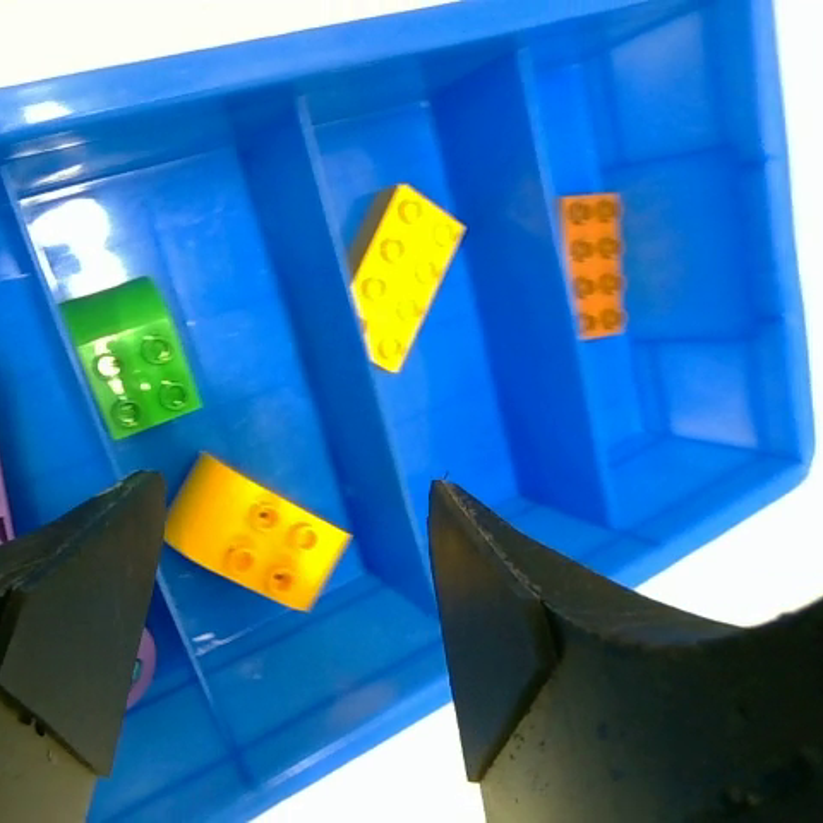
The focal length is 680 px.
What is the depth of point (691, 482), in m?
0.28
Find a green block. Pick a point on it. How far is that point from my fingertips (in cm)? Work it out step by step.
Where the fingertips would meet: at (291, 493), depth ≈ 14.9 cm
Green block: at (134, 359), depth ≈ 21.7 cm
Ahead = object depth - fingertip depth = 21.7 - 14.9 = 6.8 cm
Right of the fingertips ≈ -5.3 cm
Down from the fingertips ≈ -3.5 cm
Distance = sqrt(ahead^2 + right^2 + down^2) = sqrt(6.8^2 + (-5.3)^2 + (-3.5)^2) = 9.3 cm
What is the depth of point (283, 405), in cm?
26.0
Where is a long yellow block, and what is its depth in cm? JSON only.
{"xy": [405, 275], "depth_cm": 25.0}
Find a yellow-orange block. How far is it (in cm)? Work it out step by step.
Position in the image: (258, 532)
Edge pixels: (179, 496), (327, 579)
Size in the image = sqrt((327 - 179)^2 + (579 - 496)^2) = 170 px
Actual size ≈ 5.8 cm
Depth = focal length * actual size / size in the image = 680 * 5.8 / 170 = 23.2 cm
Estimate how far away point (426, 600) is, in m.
0.24
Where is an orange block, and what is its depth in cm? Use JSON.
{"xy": [592, 263], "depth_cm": 29.7}
